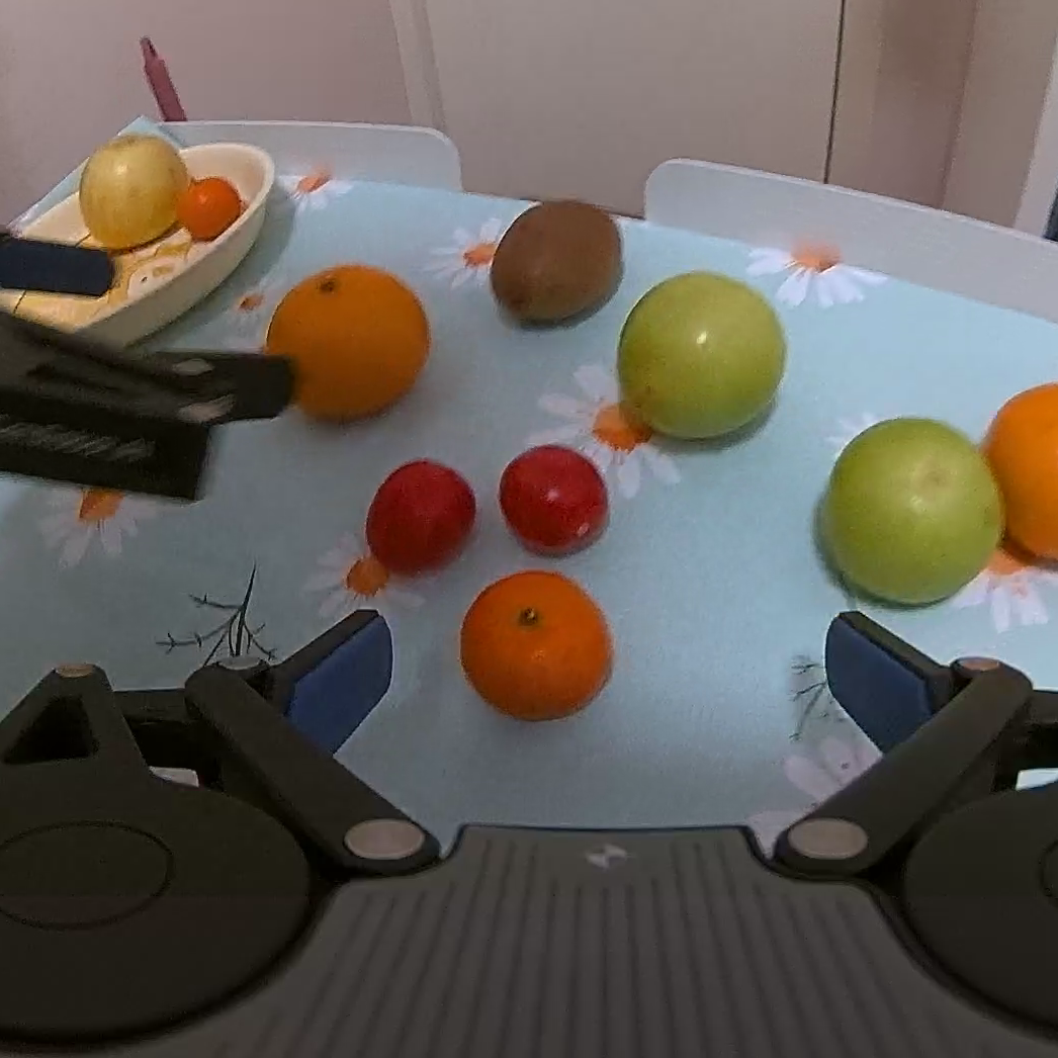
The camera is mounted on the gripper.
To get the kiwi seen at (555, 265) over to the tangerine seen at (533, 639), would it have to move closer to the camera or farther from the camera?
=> closer
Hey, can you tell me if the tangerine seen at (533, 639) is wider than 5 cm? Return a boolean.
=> false
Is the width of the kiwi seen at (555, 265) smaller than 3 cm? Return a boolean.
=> false
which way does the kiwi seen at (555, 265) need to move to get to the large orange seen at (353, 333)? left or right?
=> left
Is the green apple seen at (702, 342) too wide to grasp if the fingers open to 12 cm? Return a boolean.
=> false
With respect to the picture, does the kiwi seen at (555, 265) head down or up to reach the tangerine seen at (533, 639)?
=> down
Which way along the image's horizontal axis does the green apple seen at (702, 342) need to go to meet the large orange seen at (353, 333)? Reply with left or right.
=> left
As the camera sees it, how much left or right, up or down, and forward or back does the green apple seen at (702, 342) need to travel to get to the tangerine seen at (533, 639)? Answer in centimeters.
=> 4.8 cm left, 8.0 cm down and 4.9 cm back
